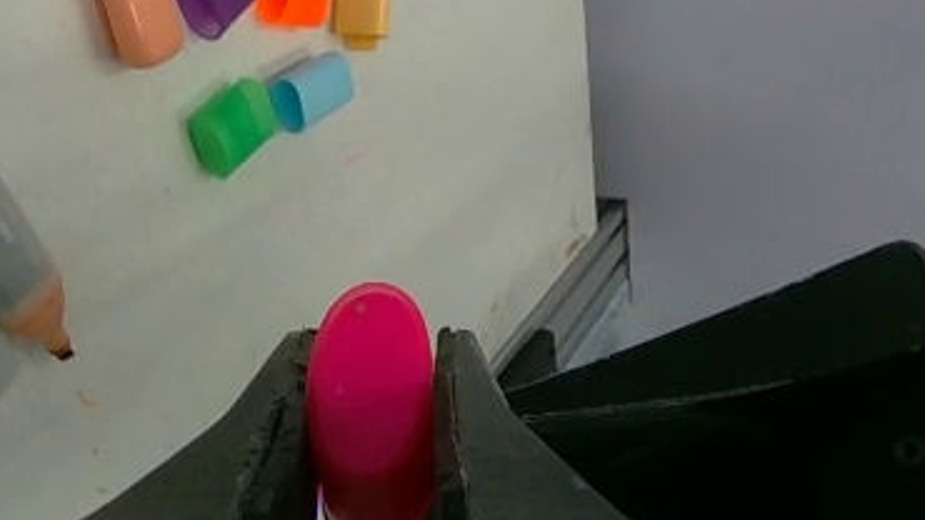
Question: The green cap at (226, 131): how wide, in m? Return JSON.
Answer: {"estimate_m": 0.024}

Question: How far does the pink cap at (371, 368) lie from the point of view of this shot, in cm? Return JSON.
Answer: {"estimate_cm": 12.0}

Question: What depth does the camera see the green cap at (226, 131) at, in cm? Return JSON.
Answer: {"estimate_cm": 34.8}

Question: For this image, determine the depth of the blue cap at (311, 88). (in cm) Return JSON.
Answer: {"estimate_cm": 38.9}

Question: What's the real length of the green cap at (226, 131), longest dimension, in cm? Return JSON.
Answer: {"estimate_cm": 3.5}

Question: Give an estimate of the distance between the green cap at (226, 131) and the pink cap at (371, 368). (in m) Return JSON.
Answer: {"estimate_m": 0.242}

